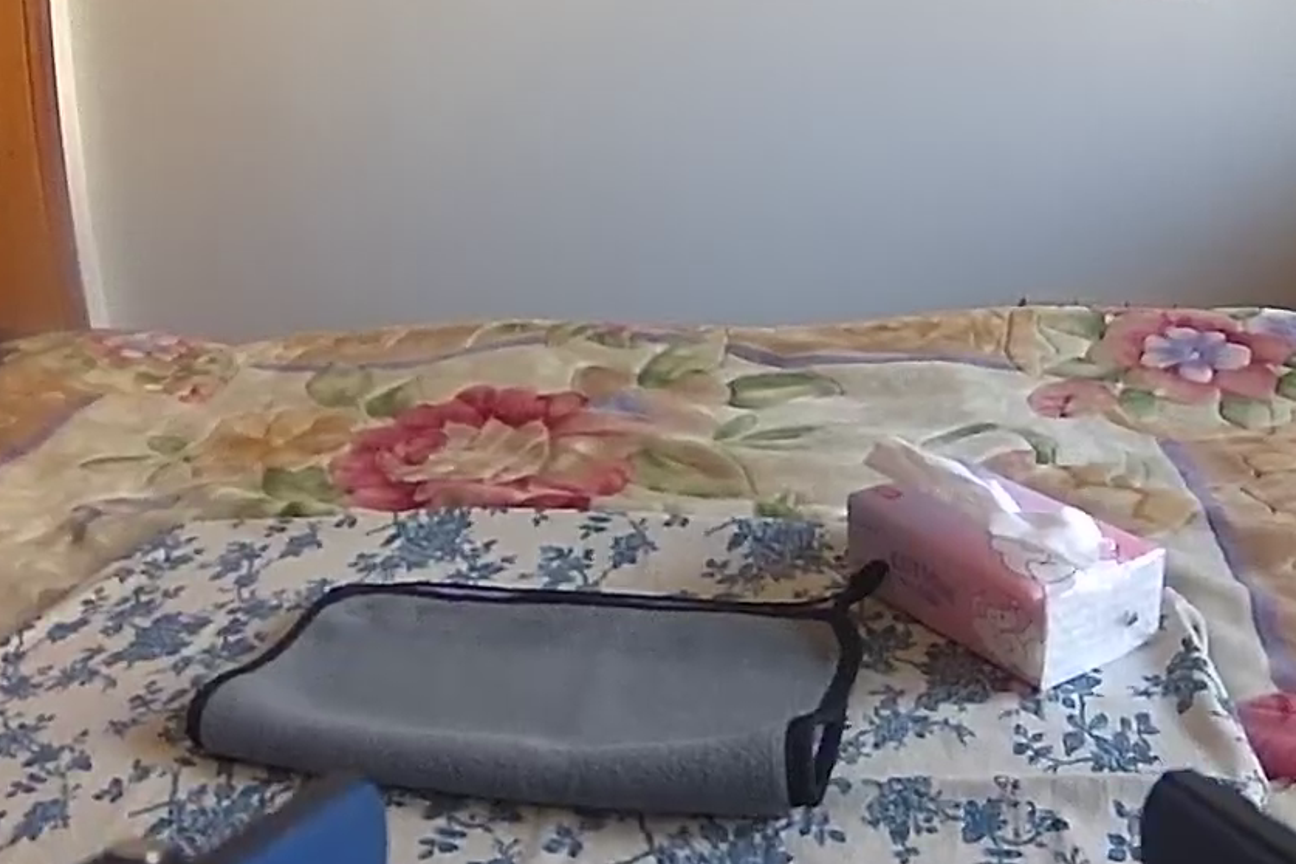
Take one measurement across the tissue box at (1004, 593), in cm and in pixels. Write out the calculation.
True span ≈ 14.8 cm
Edges: (891, 573), (1160, 622)
Apparent span = √((1160 - 891)² + (622 - 573)²) = 273 px
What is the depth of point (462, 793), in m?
0.480
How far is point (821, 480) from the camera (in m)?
0.857
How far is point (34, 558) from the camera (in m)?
0.748
